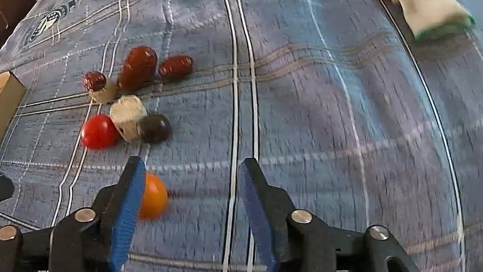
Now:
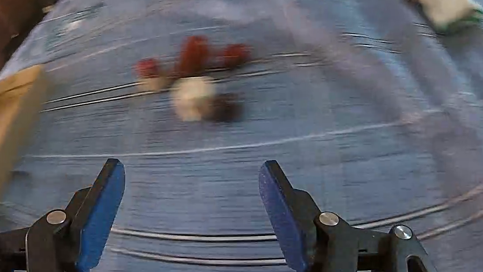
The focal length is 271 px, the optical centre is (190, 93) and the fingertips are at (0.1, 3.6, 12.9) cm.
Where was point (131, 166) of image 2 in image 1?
[77, 179]
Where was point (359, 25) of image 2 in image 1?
[317, 33]
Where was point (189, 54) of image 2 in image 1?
[131, 66]
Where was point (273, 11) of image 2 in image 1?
[227, 14]
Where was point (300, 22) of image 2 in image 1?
[253, 28]
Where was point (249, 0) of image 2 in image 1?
[205, 1]
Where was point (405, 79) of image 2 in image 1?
[357, 101]
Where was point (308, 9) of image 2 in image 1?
[264, 13]
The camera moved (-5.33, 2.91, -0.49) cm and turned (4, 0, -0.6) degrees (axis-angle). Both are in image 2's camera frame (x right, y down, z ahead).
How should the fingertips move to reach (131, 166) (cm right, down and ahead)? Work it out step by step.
Same point in image 1: (77, 179)
Lens distortion: too large to triangulate
Estimated depth ≈ 21.6 cm
Right of the camera ≈ -4.9 cm
Down from the camera ≈ 6.1 cm
Offset = (right, down, depth) − fingertips = (-4.9, 6.1, 21.6) − (0.1, 3.6, 12.9) = (-5.0, 2.5, 8.7) cm
Between the fingers? no
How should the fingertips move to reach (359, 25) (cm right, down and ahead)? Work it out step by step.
Same point in image 1: (317, 33)
Lens distortion: too large to triangulate
Estimated depth ≈ 21.4 cm
Right of the camera ≈ 15.9 cm
Down from the camera ≈ -6.4 cm
Offset = (right, down, depth) − fingertips = (15.9, -6.4, 21.4) − (0.1, 3.6, 12.9) = (15.8, -10.0, 8.5) cm
Between the fingers? no
